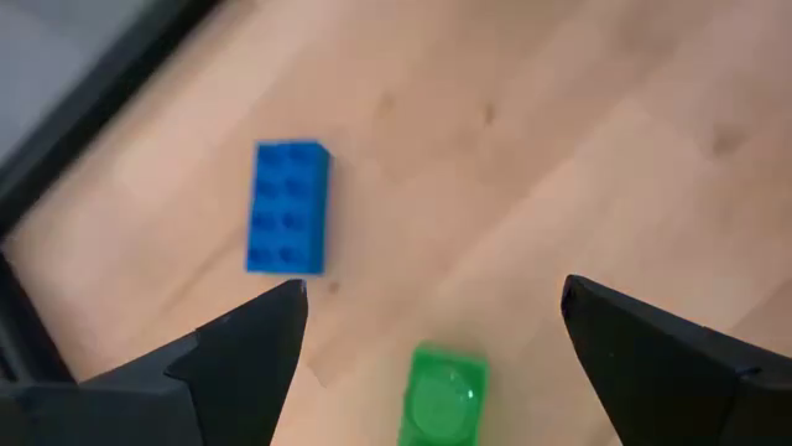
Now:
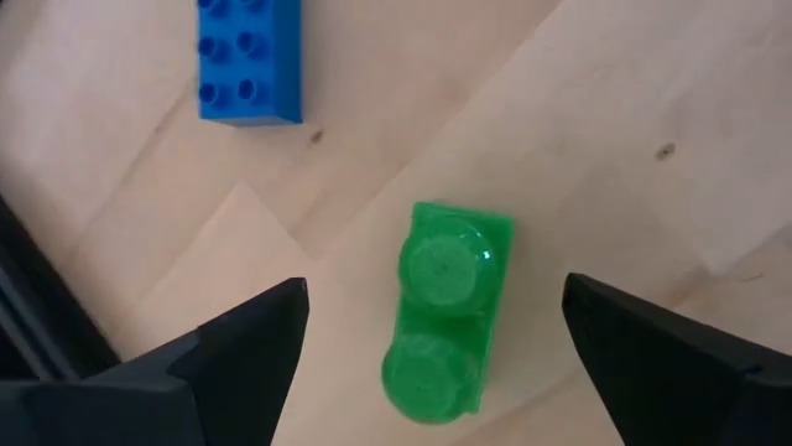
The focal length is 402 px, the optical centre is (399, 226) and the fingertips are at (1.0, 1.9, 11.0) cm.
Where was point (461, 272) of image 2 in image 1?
[451, 414]
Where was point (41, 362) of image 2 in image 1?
out of view
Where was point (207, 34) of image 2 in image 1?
[258, 210]
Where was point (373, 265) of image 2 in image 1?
[377, 396]
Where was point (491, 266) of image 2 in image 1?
[473, 404]
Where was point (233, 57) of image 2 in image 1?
[277, 227]
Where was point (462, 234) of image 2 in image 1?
[452, 383]
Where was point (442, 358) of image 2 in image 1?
out of view
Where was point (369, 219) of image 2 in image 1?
[375, 357]
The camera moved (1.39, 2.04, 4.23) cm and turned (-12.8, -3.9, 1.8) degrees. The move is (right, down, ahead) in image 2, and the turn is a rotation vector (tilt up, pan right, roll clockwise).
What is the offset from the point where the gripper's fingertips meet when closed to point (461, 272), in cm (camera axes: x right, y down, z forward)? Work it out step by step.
Same point in image 1: (451, 414)
Lens distortion: small
With the camera's turn undone = (451, 414) rotated by (12.8, 3.9, -1.8) degrees = (479, 313)
Disparity in y = 313 - 272 = 41 px
Pixels from centre = 313 - 226 = 87 px
Depth = (focal length * move down - pixels from centre * move ahead) / disparity = (402 * 2.04 - 87 * 4.23) / 41 = (820.08 - 368.01) / 41 = 452.07 / 41 = 11.0 cm
Right of the camera = (x - centre x) * depth / focal length = (461 - 399) * 11.0 / 402 = 1.7 cm
Down from the camera = (y - centre y) * depth / focal length = (272 - 226) * 11.0 / 402 = 1.3 cm
From the fingertips = (right, down, depth) - fingertips = (1.7, 1.3, 11.0) - (1.0, 1.9, 11.0) = (0.7, -0.6, 0.0) cm
Between the fingers? yes
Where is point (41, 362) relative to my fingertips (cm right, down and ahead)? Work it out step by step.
Same point in image 1: out of view, so can't triangulate
Depth by eye ~ 17.9 cm
Right of the camera ~ -16.2 cm
Down from the camera ~ 6.1 cm
From the fingertips = (right, down, depth) - fingertips = (-16.2, 6.1, 17.9) - (1.0, 1.9, 11.0) = (-17.2, 4.2, 6.9) cm
Between the fingers? no
